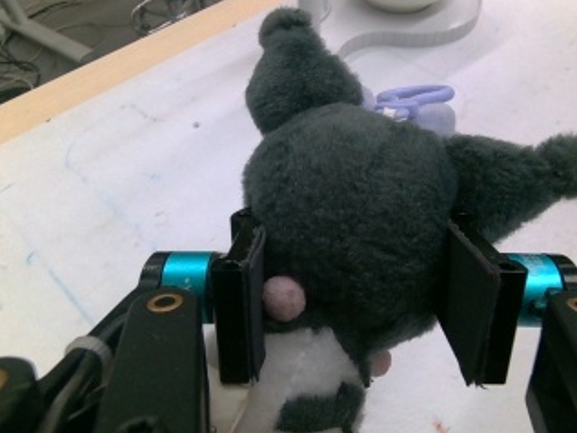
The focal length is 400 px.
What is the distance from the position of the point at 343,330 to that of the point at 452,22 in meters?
0.40

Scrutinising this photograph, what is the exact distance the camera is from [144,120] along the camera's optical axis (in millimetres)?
329

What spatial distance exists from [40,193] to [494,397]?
31.6 cm

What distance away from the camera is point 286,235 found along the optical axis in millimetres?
83

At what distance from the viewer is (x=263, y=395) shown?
7.3 cm

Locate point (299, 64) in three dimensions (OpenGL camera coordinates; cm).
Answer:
(0.3, 3.6, -9.4)

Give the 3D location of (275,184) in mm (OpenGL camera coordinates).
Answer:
(-3, 7, -86)

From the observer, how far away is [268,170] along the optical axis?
8.8 centimetres

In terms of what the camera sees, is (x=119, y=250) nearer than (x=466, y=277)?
No

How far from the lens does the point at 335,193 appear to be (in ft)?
0.26

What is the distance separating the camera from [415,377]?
207 mm

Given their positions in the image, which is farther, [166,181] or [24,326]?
[166,181]

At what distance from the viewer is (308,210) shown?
0.267ft

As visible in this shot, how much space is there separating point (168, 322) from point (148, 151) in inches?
10.55

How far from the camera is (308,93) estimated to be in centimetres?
9.4

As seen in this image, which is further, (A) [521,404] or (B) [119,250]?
(B) [119,250]

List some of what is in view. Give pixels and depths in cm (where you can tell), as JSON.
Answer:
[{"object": "pale purple ring", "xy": [412, 93]}, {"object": "dark grey plush toy", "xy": [354, 201], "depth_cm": 7.8}]

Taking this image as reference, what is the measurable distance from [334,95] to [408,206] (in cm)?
3.5
